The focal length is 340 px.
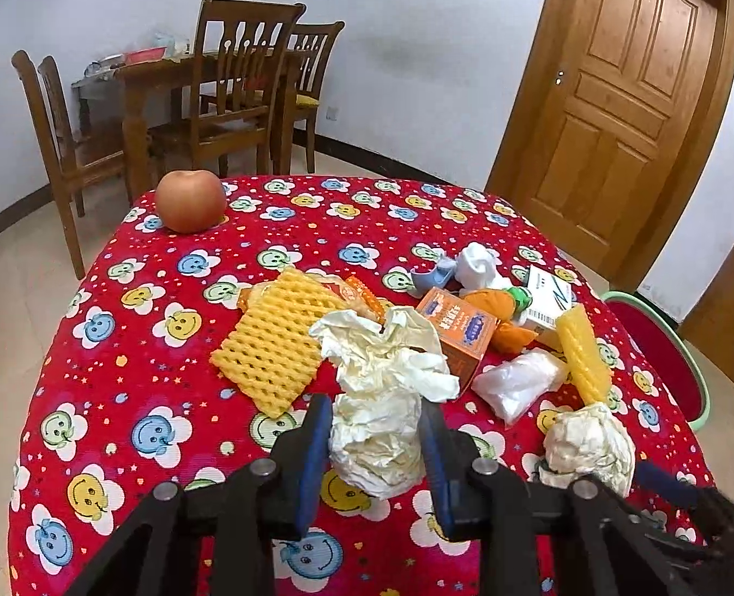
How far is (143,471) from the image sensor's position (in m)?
0.132

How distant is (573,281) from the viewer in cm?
34.8

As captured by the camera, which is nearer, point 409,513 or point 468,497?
point 468,497

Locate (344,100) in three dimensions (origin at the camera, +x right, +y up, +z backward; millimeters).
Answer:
(-152, 1280, -1897)

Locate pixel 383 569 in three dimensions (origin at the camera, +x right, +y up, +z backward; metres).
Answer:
(0.006, -0.127, -0.120)

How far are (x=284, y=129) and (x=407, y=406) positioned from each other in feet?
5.008

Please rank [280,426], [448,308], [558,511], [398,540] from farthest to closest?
[448,308], [280,426], [398,540], [558,511]

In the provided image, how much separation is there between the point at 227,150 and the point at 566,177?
1672mm

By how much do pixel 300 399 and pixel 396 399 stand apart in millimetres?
95

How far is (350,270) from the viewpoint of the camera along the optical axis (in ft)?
0.951

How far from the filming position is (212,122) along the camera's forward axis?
96.2 cm

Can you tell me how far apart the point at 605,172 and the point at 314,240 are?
1.792 metres

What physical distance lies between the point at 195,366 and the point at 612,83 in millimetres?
2001

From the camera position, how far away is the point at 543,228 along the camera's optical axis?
1.738 meters

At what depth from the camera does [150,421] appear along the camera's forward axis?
0.156 m

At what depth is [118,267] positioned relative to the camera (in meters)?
0.247

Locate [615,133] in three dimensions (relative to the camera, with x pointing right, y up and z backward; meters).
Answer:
(1.270, 0.880, -1.226)

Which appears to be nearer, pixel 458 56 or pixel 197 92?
pixel 197 92

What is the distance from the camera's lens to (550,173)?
5.183 feet

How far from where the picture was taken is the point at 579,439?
0.143 m

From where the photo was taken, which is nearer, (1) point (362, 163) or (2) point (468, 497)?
(2) point (468, 497)

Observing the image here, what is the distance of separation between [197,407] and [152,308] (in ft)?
0.323

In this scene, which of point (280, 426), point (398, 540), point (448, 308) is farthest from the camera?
point (448, 308)
